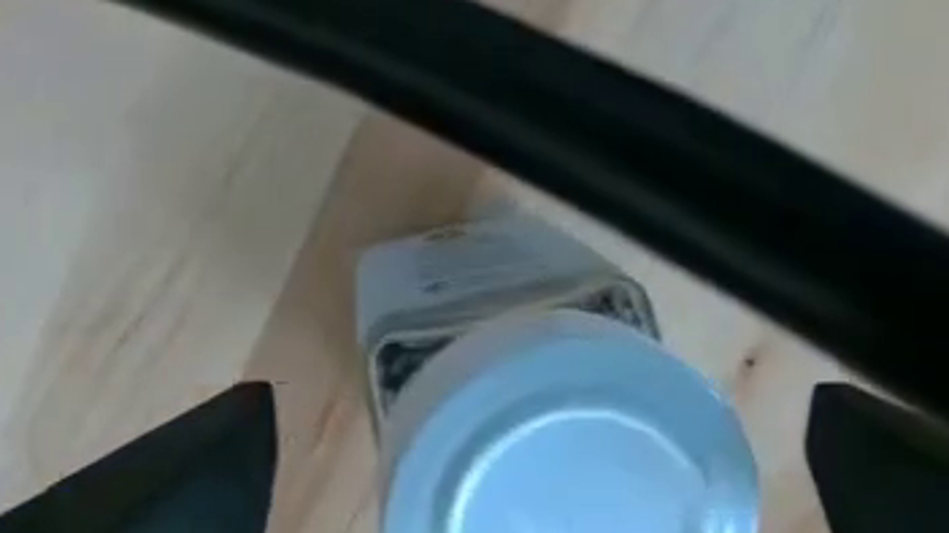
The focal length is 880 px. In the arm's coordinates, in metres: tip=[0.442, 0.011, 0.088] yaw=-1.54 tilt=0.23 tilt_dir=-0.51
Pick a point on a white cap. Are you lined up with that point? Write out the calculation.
White cap: at (571, 499)
Going straight down, the gripper lands at: (545, 420)
Gap right in the picture ≈ 0.000 m
Gap up in the picture ≈ -0.004 m
Picture right, in the arm's axes = (cos(yaw), sin(yaw)) = (cos(-1.54), sin(-1.54)) = (0.031, -1.000)
Picture up, in the arm's axes = (-sin(yaw), cos(yaw)) = (1.000, 0.031)
Move = gap right × picture right + gap up × picture up = 0.000 × (0.031, -1.000) + (-0.004) × (1.000, 0.031) = (-0.004, 0.000) m
Target = tip + move = (0.442, 0.011) + (-0.004, 0.000) = (0.438, 0.011) m
Distance to move = √((-0.004)² + 0.000²) = 0.004 m
Lined up (within 0.02 m)? 0.004 < 0.02, so yes
